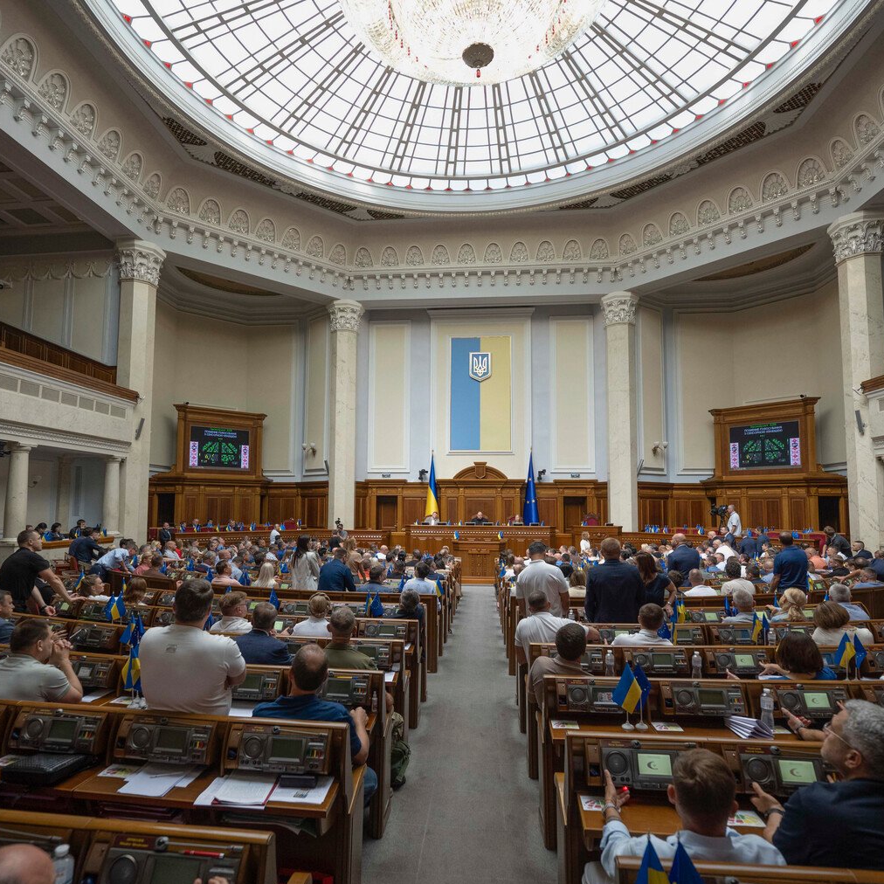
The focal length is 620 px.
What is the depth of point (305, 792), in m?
2.566
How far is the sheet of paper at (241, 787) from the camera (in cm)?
259.0
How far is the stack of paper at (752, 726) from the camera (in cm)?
312.1
